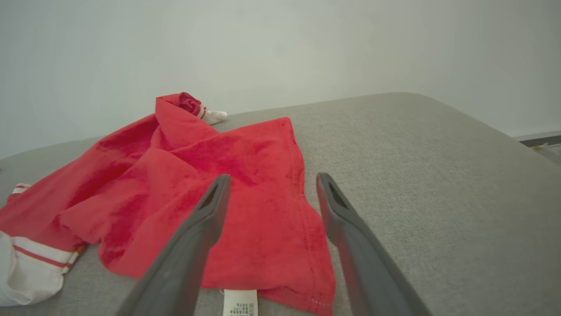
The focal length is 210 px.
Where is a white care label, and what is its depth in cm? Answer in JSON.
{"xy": [240, 299], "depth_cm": 15.8}
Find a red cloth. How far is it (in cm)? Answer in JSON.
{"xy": [117, 199], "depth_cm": 22.6}
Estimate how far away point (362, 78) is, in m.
0.583
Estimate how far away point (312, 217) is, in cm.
18.7
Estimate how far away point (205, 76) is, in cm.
56.1
